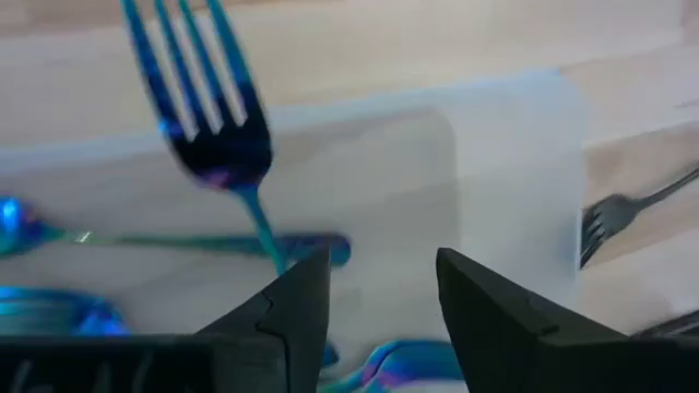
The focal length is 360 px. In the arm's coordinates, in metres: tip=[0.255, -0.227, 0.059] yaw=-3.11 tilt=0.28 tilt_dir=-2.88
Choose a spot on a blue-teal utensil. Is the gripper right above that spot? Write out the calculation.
Blue-teal utensil: pixel (27, 230)
Spot straight below the gripper: (336, 202)
Error right in the image ≈ -0.127 m
Error up in the image ≈ -0.001 m
Image right, in the arm's axes = (cos(yaw), sin(yaw)) = (cos(-3.11), sin(-3.11)) = (-1.000, -0.032)
Image up, in the arm's axes = (-sin(yaw), cos(yaw)) = (0.032, -1.000)
Move = error right * image right + error up * image up = -0.127 * (-1.000, -0.032) + (-0.001) * (0.032, -1.000) = (0.127, 0.005) m
Target = tip + move = (0.255, -0.227) + (0.127, 0.005) = (0.382, -0.222) m
Distance to move = sqrt(0.127^2 + 0.005^2) = 0.127 m
Lined up (within 0.02 m)? 0.127 >= 0.02, so no
